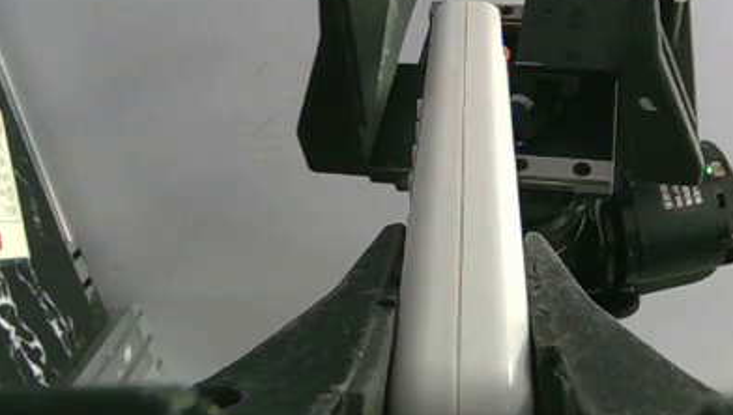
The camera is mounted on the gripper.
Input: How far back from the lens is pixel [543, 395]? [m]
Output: Around 0.09 metres.
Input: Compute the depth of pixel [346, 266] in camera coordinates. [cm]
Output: Around 83 centimetres.
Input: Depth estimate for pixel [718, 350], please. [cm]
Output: Around 85 centimetres.
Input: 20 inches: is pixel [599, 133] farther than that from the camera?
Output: No.
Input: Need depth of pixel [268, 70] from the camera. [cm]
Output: Around 76 centimetres.
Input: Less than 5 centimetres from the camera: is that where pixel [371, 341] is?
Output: No.
